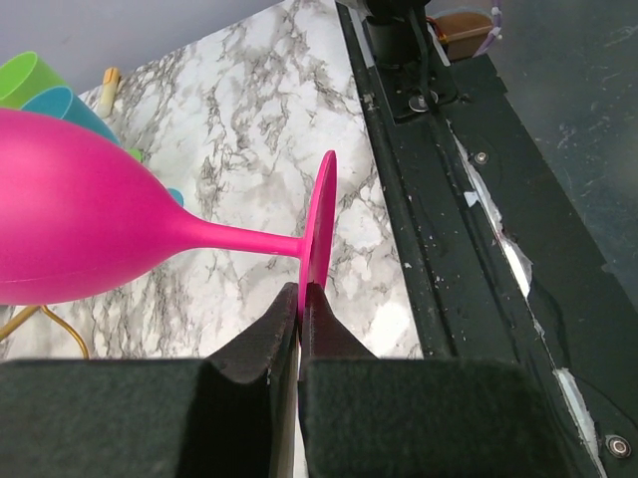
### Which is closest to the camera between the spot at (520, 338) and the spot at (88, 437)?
The spot at (88, 437).

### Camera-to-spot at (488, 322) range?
About 11.7 inches.

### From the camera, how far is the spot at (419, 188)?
About 14.8 inches.

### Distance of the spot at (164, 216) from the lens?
About 5.8 inches.

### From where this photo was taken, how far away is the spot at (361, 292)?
About 13.6 inches.

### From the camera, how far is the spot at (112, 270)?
About 5.7 inches.

